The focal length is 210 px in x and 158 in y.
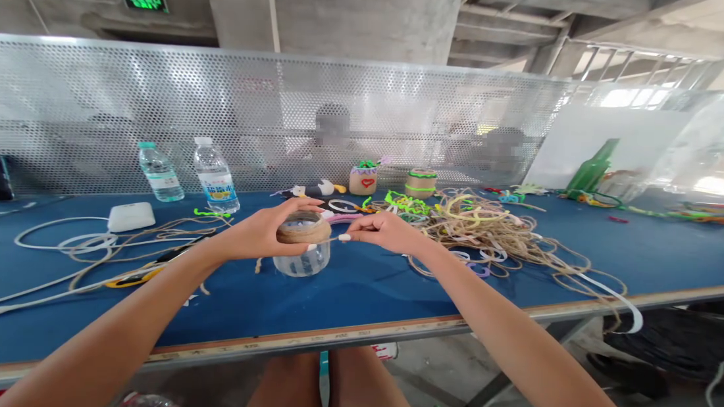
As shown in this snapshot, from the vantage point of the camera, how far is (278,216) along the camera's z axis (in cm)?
24.3

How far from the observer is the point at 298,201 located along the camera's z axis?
0.265m

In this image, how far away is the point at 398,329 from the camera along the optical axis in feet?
0.799

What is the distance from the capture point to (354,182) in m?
0.696

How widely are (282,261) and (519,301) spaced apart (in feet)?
1.091

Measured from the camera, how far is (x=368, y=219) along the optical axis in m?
0.285

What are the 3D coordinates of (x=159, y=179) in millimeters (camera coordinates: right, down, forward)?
(-578, -90, 567)

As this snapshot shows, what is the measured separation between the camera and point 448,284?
256mm

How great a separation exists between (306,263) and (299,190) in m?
0.437

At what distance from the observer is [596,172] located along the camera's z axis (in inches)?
30.46

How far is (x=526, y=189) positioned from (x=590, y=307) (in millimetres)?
757

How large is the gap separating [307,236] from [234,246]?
0.082 m

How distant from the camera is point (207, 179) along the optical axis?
46.4cm

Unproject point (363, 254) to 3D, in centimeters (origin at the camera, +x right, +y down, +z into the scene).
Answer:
(0.3, 11.8, 36.5)

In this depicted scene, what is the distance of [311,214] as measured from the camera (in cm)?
31.4

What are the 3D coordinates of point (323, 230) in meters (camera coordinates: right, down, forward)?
(-0.054, 0.049, 0.283)
